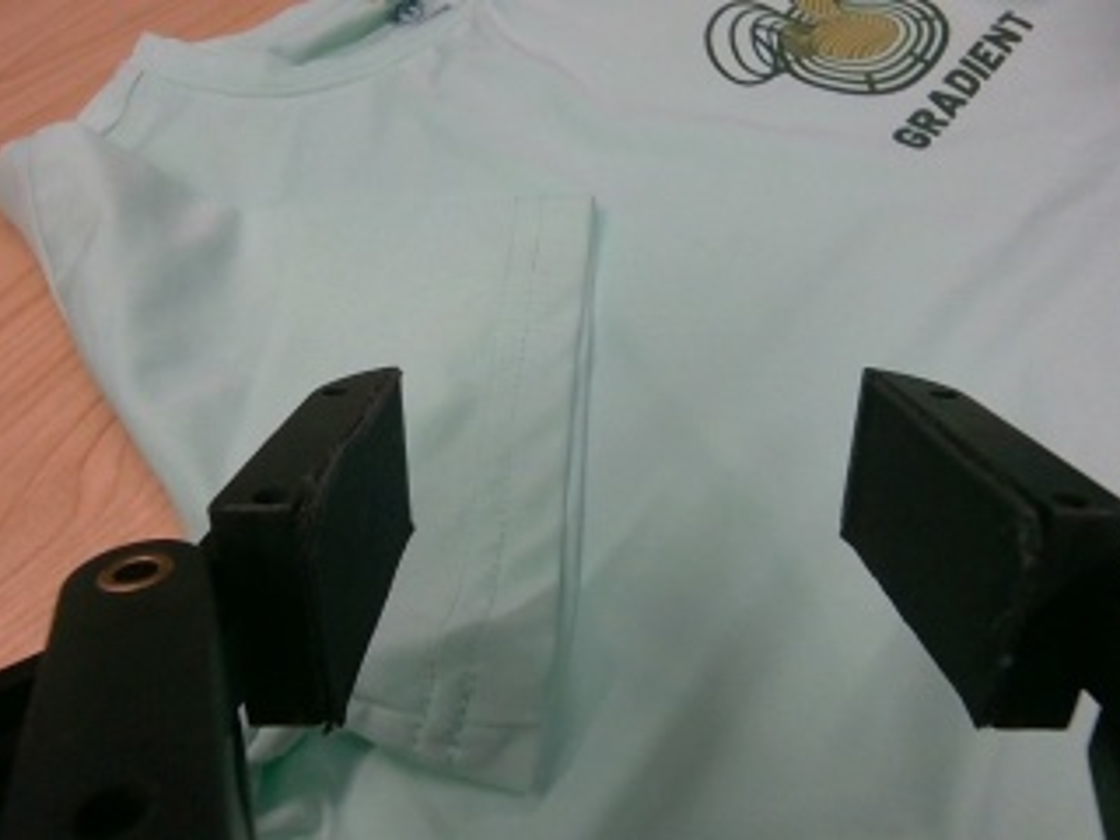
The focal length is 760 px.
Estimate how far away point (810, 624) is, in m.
0.134
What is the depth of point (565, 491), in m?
0.149
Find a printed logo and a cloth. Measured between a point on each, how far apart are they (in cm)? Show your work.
Printed logo: pixel (859, 47), depth ≈ 21.2 cm
Cloth: pixel (967, 194), depth ≈ 18.3 cm
Offset in the image plane ≈ 5.2 cm
Depth offset = 21.2 - 18.3 = 2.9 cm
Distance = √(offset in the image plane² + depth offset²) = √(5.2² + 2.9²) = 6.0 cm
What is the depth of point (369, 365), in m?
0.165
